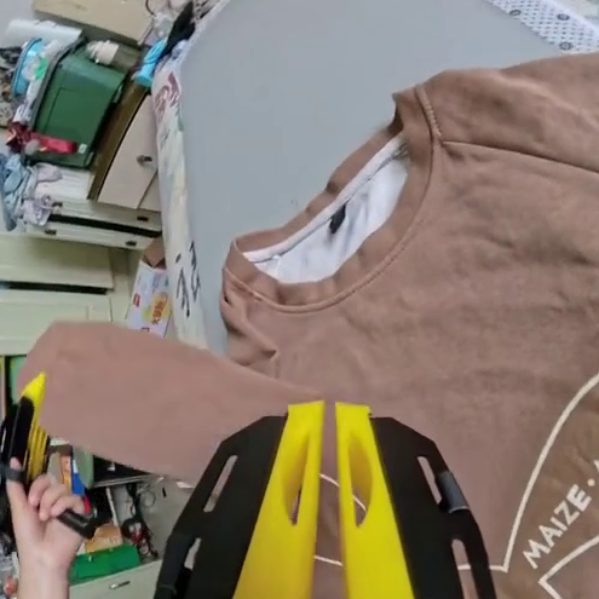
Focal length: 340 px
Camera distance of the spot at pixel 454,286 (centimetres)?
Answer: 18.5 cm.
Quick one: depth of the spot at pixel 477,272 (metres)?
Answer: 0.176 m.
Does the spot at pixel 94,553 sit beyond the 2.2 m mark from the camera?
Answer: No.
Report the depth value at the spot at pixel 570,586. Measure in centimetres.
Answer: 9.6 cm.
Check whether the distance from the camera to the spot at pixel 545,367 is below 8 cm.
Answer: No.
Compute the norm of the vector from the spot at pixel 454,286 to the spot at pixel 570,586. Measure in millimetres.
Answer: 184 mm.
